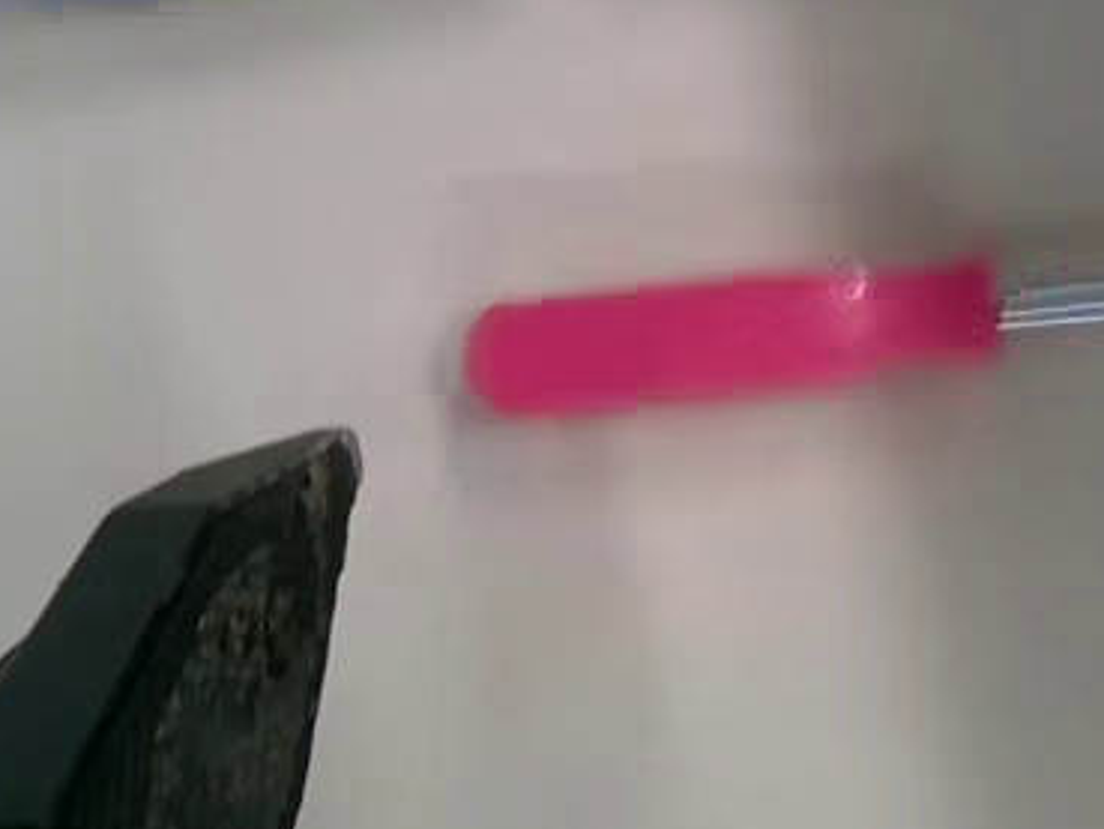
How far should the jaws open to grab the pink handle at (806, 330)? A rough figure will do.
I'd say 0.02 m.

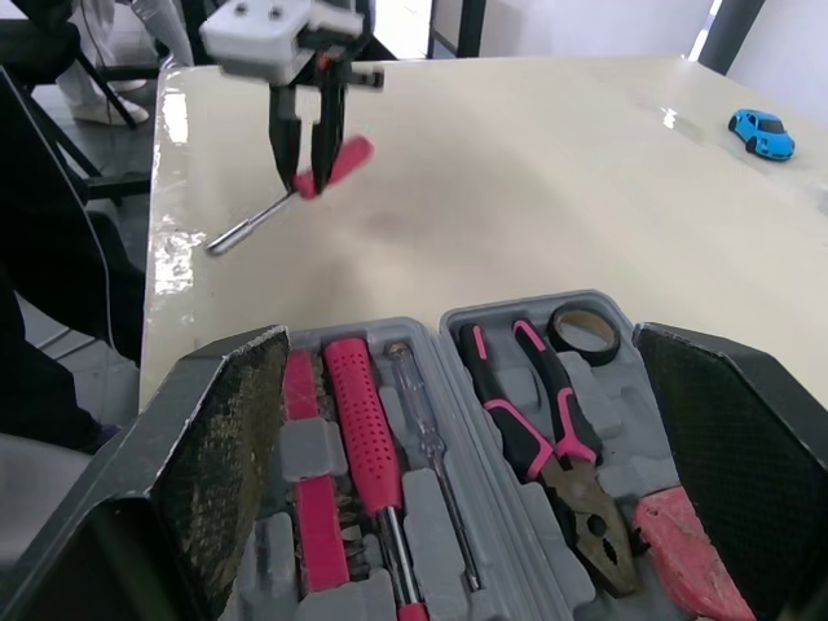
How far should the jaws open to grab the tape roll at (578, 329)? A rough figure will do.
I'd say 0.04 m.

